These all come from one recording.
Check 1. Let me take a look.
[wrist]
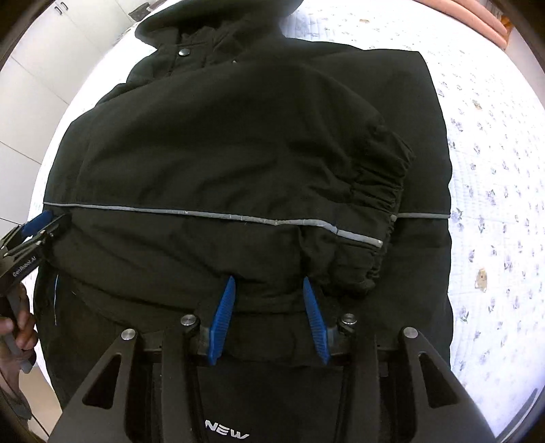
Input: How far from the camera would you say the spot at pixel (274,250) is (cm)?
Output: 13cm
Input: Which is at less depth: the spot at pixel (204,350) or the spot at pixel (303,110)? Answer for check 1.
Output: the spot at pixel (204,350)
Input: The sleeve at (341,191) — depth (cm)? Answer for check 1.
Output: 13cm
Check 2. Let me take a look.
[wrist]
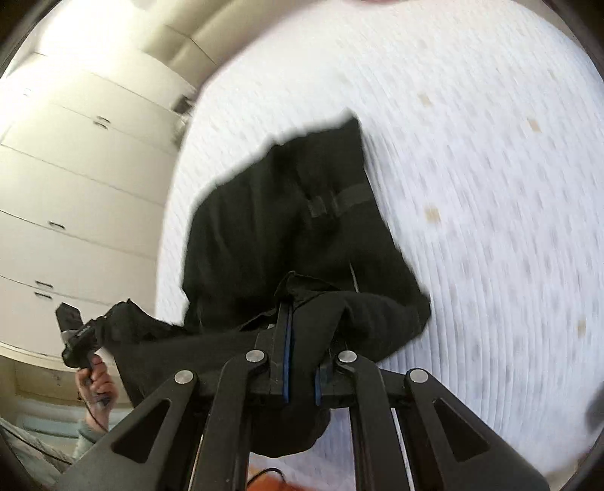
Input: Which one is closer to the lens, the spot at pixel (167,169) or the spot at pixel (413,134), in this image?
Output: the spot at pixel (413,134)
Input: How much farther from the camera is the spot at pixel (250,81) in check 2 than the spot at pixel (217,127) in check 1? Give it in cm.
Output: 64cm
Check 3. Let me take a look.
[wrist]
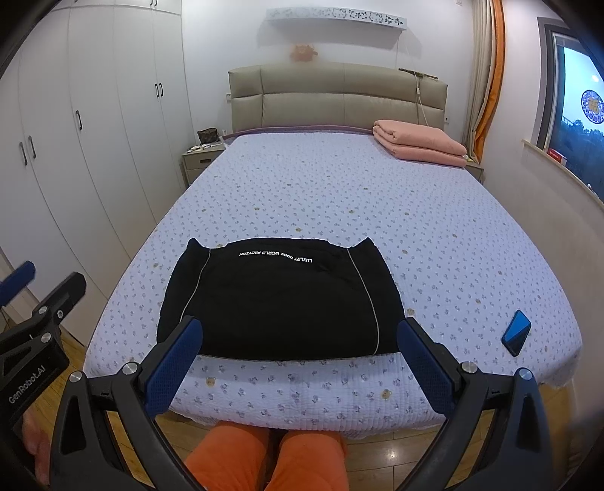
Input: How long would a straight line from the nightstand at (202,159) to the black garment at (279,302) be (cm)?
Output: 173cm
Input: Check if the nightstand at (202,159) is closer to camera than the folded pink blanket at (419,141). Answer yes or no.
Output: no
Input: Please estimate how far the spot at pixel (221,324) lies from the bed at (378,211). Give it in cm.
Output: 63cm
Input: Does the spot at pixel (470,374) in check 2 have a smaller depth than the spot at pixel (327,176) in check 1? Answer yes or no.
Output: no
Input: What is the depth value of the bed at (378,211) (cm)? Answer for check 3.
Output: 76cm
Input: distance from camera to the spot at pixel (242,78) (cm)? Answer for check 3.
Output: 142cm
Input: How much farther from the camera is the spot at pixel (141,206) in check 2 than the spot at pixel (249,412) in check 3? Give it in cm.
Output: 96cm
